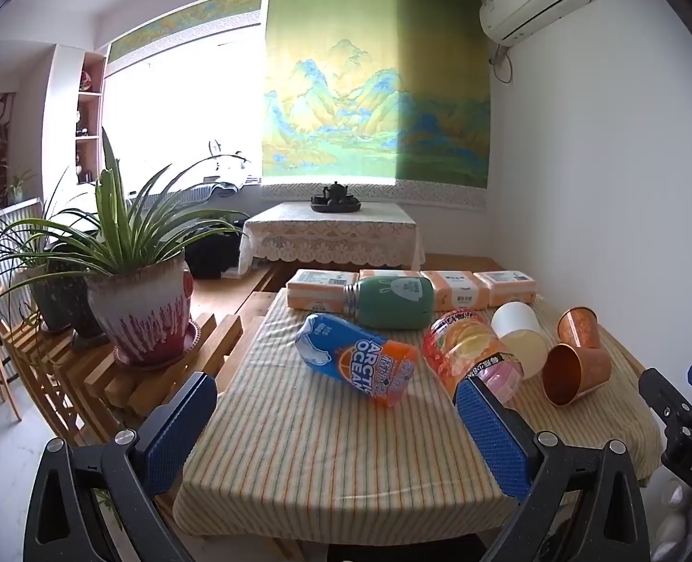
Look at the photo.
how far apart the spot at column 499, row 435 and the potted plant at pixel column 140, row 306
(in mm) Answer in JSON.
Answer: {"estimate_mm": 356}
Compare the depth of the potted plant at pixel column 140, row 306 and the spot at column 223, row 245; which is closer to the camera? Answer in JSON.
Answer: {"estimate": "potted plant at pixel column 140, row 306"}
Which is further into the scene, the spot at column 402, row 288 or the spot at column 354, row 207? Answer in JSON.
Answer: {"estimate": "spot at column 354, row 207"}
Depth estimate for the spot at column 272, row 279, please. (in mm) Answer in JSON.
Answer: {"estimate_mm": 1451}
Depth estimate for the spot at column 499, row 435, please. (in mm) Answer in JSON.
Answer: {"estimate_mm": 70}
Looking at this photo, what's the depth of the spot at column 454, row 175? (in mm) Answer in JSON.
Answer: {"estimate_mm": 1683}
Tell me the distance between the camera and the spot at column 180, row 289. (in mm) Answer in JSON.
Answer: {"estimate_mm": 330}
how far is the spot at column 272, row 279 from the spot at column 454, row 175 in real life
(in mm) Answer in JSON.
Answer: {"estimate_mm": 1280}
